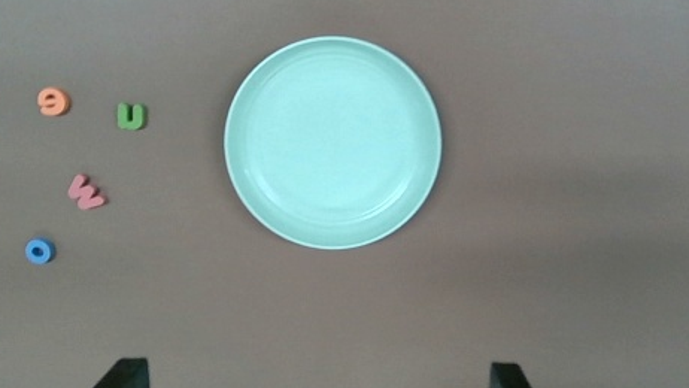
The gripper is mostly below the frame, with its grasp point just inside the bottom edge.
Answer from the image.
Along the direction of approach, how far does the green plate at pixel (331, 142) lie ahead of the tips? 39.5cm
For the gripper to line up with the green plate, what vertical move in the tool frame is needed? up: 3.6cm
